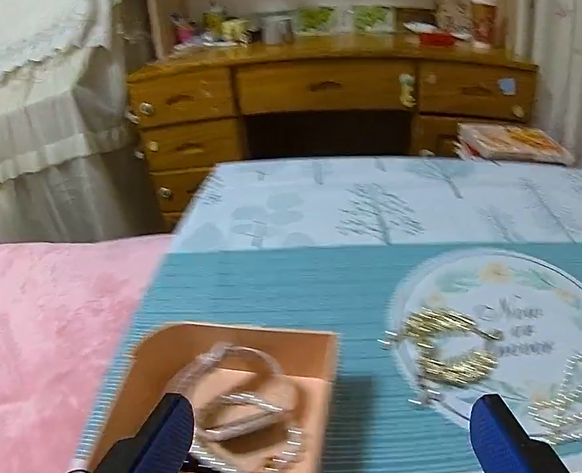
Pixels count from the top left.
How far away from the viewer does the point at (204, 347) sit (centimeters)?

26.4 cm

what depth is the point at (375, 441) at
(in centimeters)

22.1 cm

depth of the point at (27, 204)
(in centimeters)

125.3 cm

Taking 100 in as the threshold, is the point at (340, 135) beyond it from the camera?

no

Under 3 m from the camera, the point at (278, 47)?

yes

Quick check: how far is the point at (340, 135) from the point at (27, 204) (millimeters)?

1115 mm

